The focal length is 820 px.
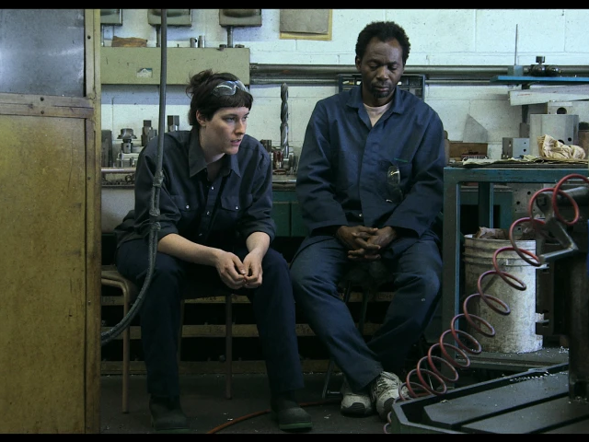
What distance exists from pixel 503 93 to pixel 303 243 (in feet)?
5.33

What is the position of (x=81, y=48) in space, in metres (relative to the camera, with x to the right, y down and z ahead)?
(-0.53, -0.43, 2.04)

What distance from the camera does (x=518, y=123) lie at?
13.0ft

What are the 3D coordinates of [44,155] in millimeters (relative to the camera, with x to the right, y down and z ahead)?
(-607, -160, 1997)

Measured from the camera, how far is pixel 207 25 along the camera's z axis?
3.94m

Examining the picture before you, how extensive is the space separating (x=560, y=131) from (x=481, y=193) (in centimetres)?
38

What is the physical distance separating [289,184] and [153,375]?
1.09 meters

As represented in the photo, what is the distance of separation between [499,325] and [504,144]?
0.74 metres

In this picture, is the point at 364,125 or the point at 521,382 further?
the point at 364,125

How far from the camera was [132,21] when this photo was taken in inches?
153

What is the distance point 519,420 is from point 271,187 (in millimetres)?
1537

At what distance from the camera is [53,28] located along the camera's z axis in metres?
2.01

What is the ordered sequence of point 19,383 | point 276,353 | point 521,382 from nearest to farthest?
point 521,382 → point 19,383 → point 276,353

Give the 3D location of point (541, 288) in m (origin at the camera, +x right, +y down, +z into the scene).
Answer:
(0.47, 0.13, 1.56)

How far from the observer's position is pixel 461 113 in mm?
4008

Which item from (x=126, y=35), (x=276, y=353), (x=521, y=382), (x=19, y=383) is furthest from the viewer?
(x=126, y=35)

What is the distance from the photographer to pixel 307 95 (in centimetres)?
398

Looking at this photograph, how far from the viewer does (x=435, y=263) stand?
8.88ft

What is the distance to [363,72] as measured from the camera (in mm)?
3040

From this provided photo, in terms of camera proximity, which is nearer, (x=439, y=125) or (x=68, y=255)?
(x=68, y=255)

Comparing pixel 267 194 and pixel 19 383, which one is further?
pixel 267 194

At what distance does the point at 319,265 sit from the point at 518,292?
2.23 feet

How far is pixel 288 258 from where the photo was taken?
3.53 m
